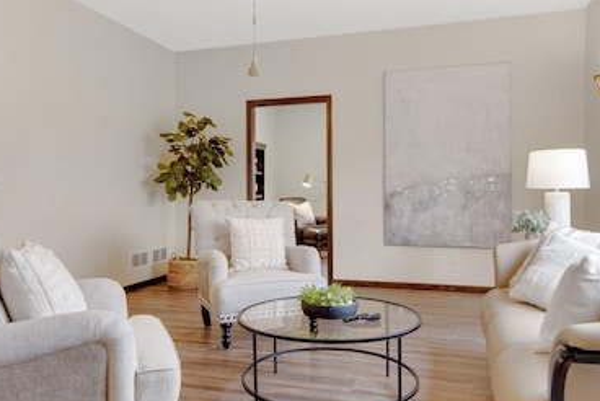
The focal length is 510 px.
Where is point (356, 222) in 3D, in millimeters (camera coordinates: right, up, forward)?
(597, -233, 5504)

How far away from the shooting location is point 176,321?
402cm

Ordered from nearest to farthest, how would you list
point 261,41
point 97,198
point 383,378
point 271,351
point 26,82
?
point 383,378
point 271,351
point 26,82
point 97,198
point 261,41

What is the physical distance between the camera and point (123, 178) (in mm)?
5222

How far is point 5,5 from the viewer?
3.73 m

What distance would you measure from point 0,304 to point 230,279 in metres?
1.70

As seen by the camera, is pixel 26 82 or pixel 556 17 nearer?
pixel 26 82

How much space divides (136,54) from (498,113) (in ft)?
12.4

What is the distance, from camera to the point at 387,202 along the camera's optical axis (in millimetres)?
5377

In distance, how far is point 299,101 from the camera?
563cm

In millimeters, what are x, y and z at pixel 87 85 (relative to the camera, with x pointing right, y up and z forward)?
(-1967, 1062, 4650)

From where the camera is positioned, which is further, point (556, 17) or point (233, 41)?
point (233, 41)

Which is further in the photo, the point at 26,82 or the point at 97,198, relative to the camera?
the point at 97,198

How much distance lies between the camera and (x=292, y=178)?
9.22 metres

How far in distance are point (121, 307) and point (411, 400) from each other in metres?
1.47

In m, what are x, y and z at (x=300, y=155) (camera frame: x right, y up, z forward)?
(0.00, 0.81, 9.17)

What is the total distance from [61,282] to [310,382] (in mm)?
1407

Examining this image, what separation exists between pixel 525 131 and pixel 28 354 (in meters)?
4.71

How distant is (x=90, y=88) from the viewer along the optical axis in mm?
4698

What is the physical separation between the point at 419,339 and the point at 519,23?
3.28 m

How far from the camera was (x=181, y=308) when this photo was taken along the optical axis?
4458mm

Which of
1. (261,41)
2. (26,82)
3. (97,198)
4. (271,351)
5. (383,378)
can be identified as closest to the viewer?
(383,378)

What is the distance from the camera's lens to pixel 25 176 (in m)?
3.94
